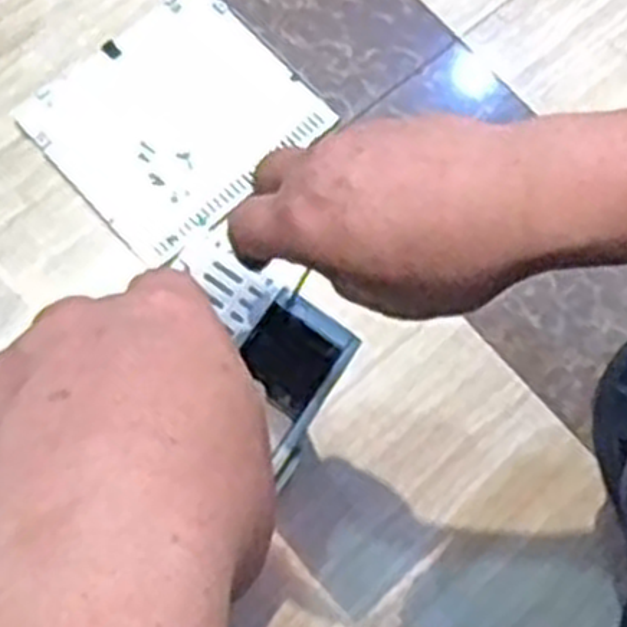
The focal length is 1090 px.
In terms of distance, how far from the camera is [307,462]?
721mm

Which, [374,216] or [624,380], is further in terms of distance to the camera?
[624,380]

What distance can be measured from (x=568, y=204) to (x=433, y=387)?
39.2 centimetres

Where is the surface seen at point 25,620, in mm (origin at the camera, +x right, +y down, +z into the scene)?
(-52, 55, 197)

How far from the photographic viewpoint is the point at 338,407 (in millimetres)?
733

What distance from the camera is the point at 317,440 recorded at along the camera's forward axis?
72.7 cm

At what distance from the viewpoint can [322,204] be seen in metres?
0.401

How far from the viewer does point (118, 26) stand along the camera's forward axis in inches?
31.73

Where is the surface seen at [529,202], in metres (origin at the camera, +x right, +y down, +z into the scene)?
(0.073, -0.038, 0.371)

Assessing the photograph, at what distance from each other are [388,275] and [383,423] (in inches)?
13.95

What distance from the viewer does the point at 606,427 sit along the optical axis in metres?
0.739

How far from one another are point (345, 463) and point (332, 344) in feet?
0.623

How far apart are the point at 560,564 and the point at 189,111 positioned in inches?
15.89

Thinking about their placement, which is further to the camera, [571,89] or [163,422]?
[571,89]

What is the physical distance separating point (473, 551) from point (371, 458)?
8.8 cm

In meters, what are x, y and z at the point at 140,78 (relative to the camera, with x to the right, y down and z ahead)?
(-0.128, -0.174, 0.796)

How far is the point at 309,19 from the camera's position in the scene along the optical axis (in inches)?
32.40

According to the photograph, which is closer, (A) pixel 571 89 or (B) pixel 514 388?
(B) pixel 514 388

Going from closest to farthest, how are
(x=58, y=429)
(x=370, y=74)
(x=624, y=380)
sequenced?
(x=58, y=429), (x=624, y=380), (x=370, y=74)

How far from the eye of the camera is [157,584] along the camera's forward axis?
0.204m

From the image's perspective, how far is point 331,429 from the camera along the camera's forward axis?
72.9 centimetres

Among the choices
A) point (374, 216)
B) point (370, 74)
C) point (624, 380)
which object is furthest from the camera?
point (370, 74)

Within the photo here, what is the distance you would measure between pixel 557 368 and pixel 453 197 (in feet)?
1.326
